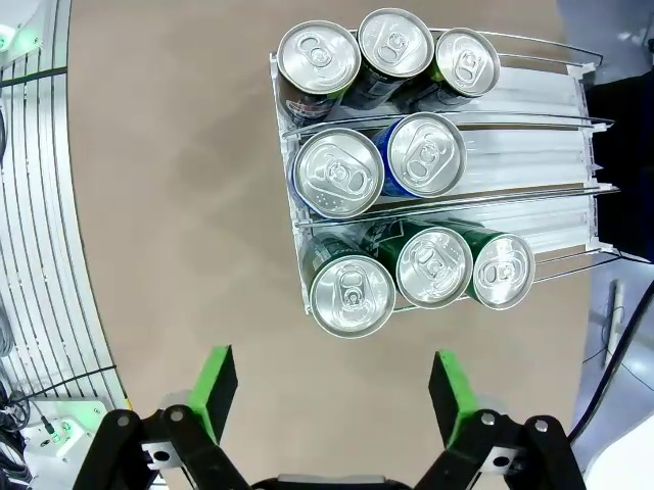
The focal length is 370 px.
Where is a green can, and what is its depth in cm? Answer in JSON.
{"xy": [351, 288], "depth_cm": 21.4}
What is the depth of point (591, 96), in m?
0.340
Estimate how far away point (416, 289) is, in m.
0.220
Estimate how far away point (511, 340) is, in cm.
39.6
